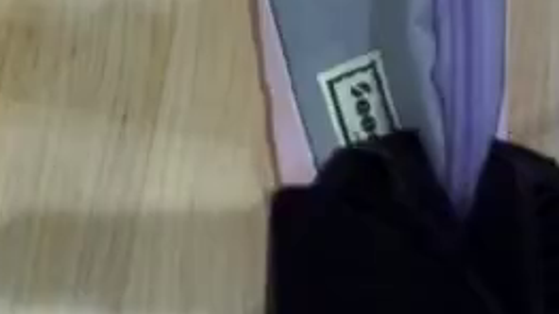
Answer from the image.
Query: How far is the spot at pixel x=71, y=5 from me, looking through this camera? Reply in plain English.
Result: The camera is 273 millimeters from the spot at pixel x=71, y=5.
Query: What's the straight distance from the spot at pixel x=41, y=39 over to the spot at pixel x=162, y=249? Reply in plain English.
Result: The distance is about 86 millimeters.
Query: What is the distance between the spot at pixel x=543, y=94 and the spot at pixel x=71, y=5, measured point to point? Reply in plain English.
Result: I'd say 174 millimeters.
